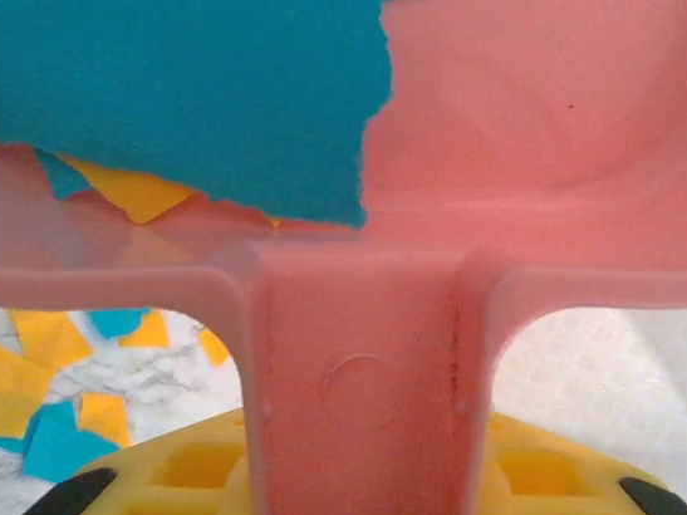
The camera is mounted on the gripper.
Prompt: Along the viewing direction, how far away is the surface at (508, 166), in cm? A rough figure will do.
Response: About 8 cm.

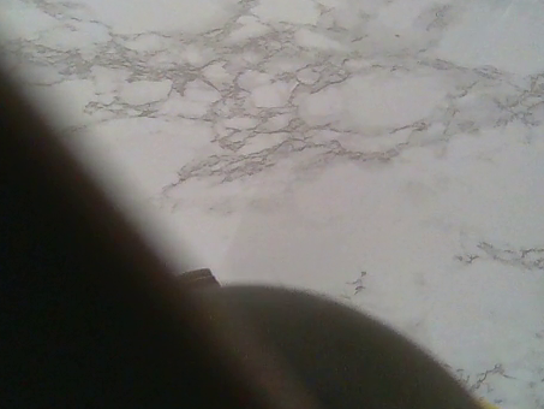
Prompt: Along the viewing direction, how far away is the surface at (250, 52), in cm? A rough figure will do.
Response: About 38 cm.

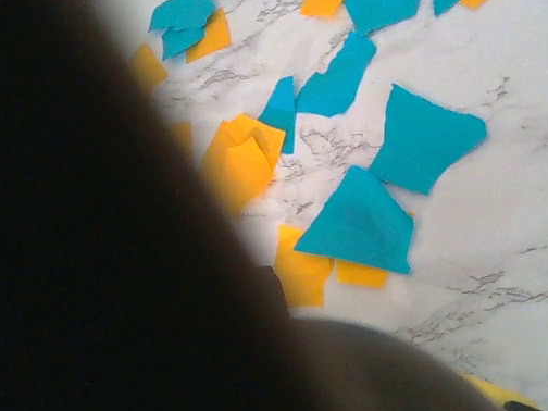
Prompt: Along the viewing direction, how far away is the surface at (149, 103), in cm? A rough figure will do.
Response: About 43 cm.

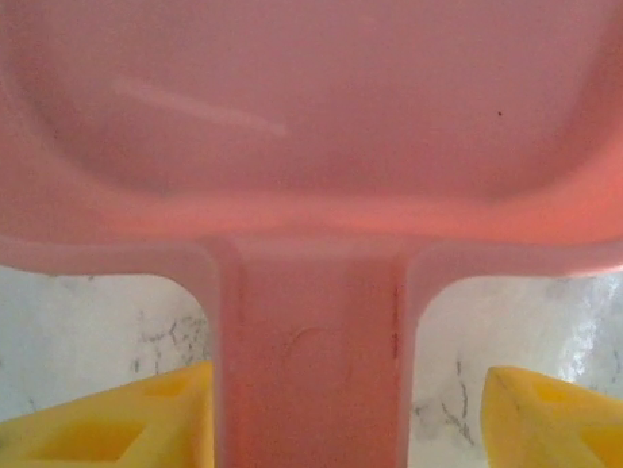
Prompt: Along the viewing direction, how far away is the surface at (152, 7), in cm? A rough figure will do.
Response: About 9 cm.

